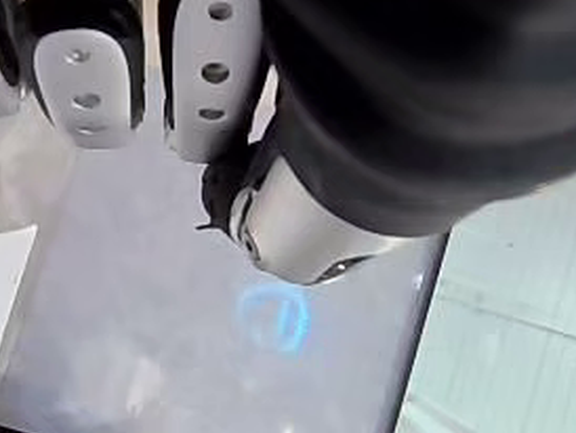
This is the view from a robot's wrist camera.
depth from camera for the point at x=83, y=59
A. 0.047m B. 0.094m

B

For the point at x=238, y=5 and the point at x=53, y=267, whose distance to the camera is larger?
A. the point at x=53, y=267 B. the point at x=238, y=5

A

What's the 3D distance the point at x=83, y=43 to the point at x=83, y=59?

0.004m

